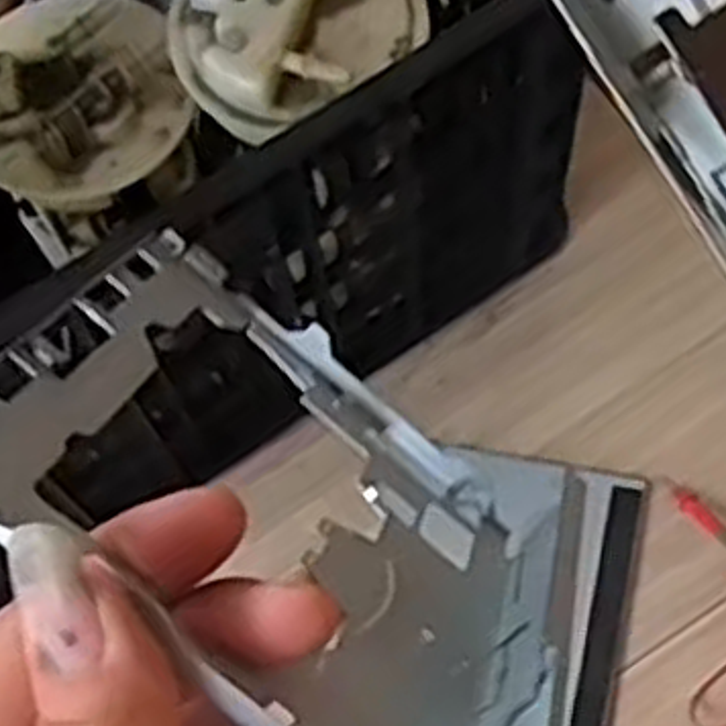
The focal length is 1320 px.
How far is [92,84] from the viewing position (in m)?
0.637

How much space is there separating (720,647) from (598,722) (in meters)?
0.085

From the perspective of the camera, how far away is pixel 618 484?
2.543 feet

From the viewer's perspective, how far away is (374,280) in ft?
2.501

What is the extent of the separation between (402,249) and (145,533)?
1.767ft

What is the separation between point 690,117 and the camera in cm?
26.9

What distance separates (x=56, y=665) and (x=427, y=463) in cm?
15.4

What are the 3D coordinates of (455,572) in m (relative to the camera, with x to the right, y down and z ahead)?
(0.023, 0.053, 0.327)

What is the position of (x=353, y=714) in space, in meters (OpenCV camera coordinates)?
(-0.002, 0.069, 0.255)

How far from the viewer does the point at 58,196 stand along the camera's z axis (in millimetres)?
646

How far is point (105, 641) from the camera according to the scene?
21.6cm

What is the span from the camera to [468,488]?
0.356 metres

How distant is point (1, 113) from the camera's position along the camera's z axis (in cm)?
64.6

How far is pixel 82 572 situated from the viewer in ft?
0.712

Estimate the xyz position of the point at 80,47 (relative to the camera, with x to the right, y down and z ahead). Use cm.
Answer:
(-13.4, -14.8, 65.5)
